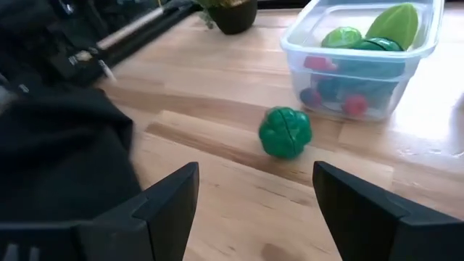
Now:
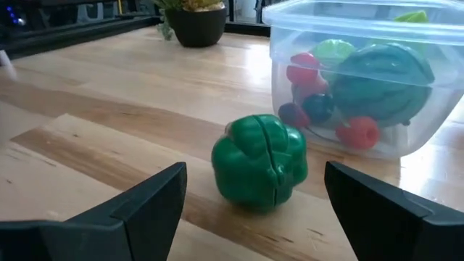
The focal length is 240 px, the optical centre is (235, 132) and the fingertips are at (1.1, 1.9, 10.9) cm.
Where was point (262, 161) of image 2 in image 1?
[284, 135]
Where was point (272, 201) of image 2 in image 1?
[293, 153]
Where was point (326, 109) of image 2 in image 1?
[333, 89]
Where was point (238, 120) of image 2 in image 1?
[271, 114]
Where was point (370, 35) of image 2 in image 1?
[345, 58]
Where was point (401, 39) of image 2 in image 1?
[367, 60]
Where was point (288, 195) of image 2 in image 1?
[302, 149]
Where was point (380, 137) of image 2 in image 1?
[368, 106]
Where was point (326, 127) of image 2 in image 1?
[334, 101]
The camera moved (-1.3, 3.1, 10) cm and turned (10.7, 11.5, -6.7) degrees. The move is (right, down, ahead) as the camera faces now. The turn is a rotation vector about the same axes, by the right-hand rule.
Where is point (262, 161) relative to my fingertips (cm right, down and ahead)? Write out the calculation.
In image 1: (284, 135)
Lens distortion: small
Corrected for the turn = (284, 135) rotated by (-10.7, -11.5, 6.7) degrees = (232, 183)
Shift in x = 232 - 262 = -30 px
Pixels from centre = 232 - 235 = -3 px
Depth = (focal length * move right - pixels from centre * move ahead) / shift = (240 * (-1.3) - (-3) * 10) / (-30) = (-312 - (-30)) / (-30) = -282 / (-30) = 9.4 cm
Right of the camera = (x - centre x) * depth / focal length = (262 - 235) * 9.4 / 240 = 1.1 cm
Down from the camera = (y - centre y) * depth / focal length = (161 - 132) * 9.4 / 240 = 1.1 cm
From the fingertips = (right, down, depth) - fingertips = (1.1, 1.1, 9.4) - (1.1, 1.9, 10.9) = (0.0, -0.8, -1.5) cm
Would closing now pinch that exact spot? maybe
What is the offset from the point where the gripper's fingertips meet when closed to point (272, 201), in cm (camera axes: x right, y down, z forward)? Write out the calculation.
In image 1: (293, 153)
Lens distortion: small
Corrected for the turn = (293, 153) rotated by (-10.7, -11.5, 6.7) degrees = (239, 202)
Shift in x = 239 - 272 = -33 px
Pixels from centre = 239 - 235 = 4 px
Depth = (focal length * move right - pixels from centre * move ahead) / shift = (240 * (-1.3) - 4 * 10) / (-33) = (-312 - 40) / (-33) = -352 / (-33) = 10.7 cm
Right of the camera = (x - centre x) * depth / focal length = (272 - 235) * 10.7 / 240 = 1.6 cm
Down from the camera = (y - centre y) * depth / focal length = (201 - 132) * 10.7 / 240 = 3.1 cm
From the fingertips = (right, down, depth) - fingertips = (1.6, 3.1, 10.7) - (1.1, 1.9, 10.9) = (0.5, 1.2, -0.2) cm
Would closing now pinch that exact spot? maybe
